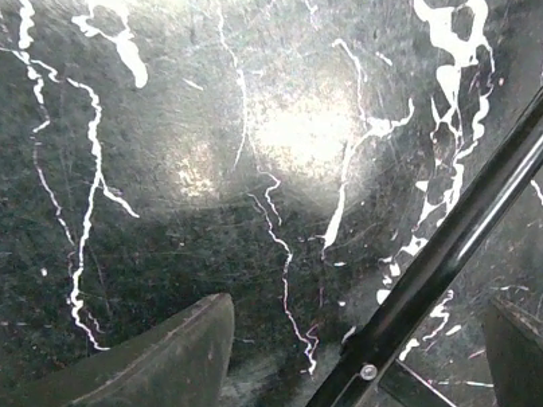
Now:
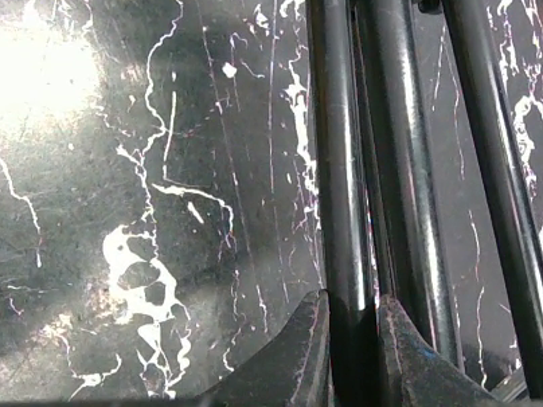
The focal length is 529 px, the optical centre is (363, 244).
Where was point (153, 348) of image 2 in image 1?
[449, 102]
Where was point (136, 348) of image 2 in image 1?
[431, 97]
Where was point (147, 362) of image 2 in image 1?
[440, 118]
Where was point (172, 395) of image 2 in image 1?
[459, 169]
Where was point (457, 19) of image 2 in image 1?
moved
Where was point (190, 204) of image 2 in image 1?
out of view
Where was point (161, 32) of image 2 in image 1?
out of view
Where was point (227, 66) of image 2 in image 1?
out of view
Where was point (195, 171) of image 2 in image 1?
out of view
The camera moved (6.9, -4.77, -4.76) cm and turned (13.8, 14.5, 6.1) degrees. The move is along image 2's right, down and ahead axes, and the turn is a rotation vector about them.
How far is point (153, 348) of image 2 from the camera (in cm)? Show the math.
Same point in image 1: (449, 102)
Lens distortion: small
Without the rotation = (449, 102) rotated by (-13.8, -14.5, -6.1) degrees = (305, 233)
Shift in x = 305 - 153 = 152 px
Pixels from centre = 305 - 363 = -58 px
Depth = (focal length * move right - pixels from centre * move ahead) / shift = (529 * 6.9 - (-58) * (-4.76)) / 152 = (3650.1 - 276.08) / 152 = 3374.02 / 152 = 22.2 cm
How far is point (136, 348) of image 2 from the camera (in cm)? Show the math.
Same point in image 1: (431, 97)
Lens distortion: small
Without the rotation = (431, 97) rotated by (-13.8, -14.5, -6.1) degrees = (287, 229)
Shift in x = 287 - 136 = 151 px
Pixels from centre = 287 - 363 = -76 px
Depth = (focal length * move right - pixels from centre * move ahead) / shift = (529 * 6.9 - (-76) * (-4.76)) / 151 = (3650.1 - 361.76) / 151 = 3288.34 / 151 = 21.8 cm
